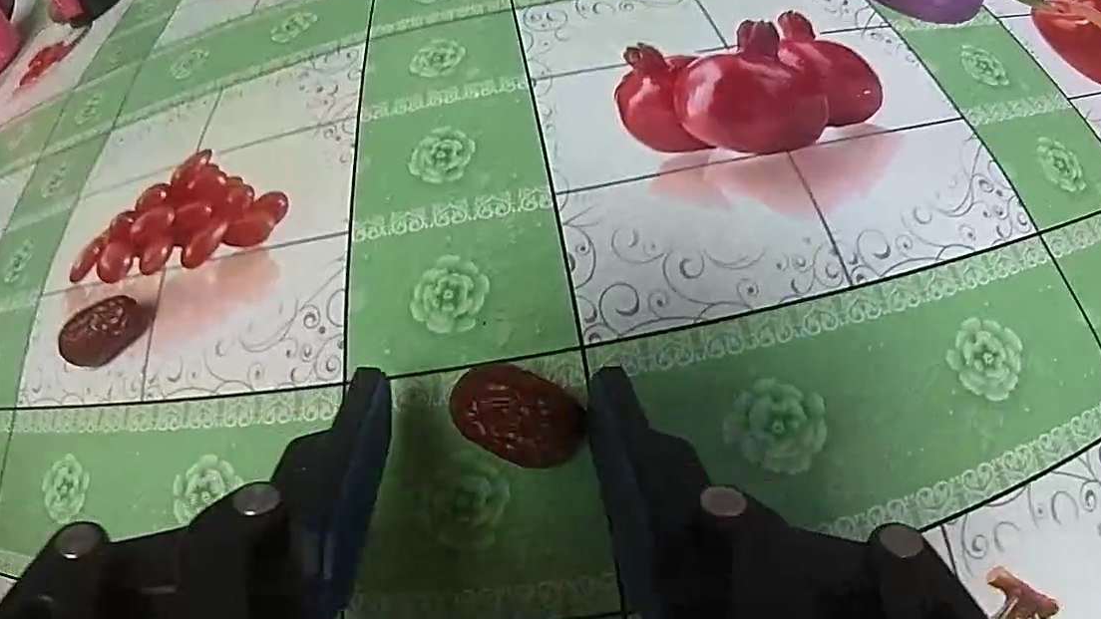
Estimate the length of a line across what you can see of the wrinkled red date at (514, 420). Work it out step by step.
Real size ≈ 1.9 cm
Opposite edges: (498, 458), (537, 372)
Size in pixels = √((537 - 498)² + (458 - 372)²) = 94 px
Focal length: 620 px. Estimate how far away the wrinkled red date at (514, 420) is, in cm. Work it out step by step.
Distance from the camera = focal length × real size / size in pixels = 620 × 1.9 / 94 = 12.5 cm
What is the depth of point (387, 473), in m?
0.128
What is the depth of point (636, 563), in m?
0.070
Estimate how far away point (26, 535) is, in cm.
13.1
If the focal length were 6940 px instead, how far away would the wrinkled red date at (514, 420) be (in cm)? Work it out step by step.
Distance from the camera = focal length × real size / size in pixels = 6940 × 1.9 / 94 = 140.3 cm
